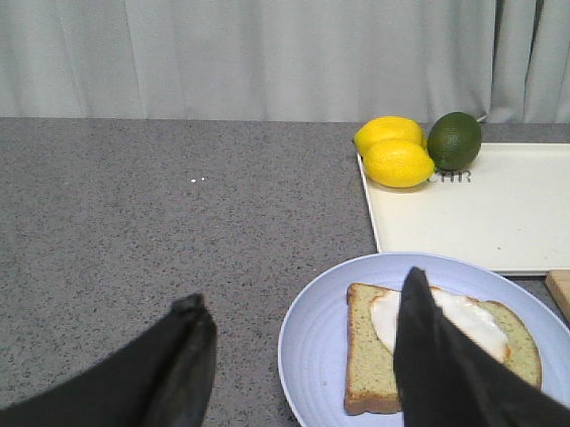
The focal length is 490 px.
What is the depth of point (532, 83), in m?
0.748
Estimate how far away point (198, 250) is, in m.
0.498
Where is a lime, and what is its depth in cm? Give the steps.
Pixel: (454, 140)
Endpoints: (454, 112), (454, 170)
Size in pixels = 170 − 112 = 58 px
Real size ≈ 7.3 cm
Depth = focal length × real size / size in pixels = 490 × 7.3 / 58 = 61.7 cm
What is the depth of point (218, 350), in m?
0.397
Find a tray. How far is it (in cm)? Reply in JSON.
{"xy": [533, 209], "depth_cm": 57.4}
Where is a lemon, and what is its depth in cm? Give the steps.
Pixel: (398, 164)
Endpoints: (364, 163), (433, 163)
Size in pixels = 433 − 364 = 69 px
Real size ≈ 8.0 cm
Depth = focal length × real size / size in pixels = 490 × 8.0 / 69 = 56.8 cm
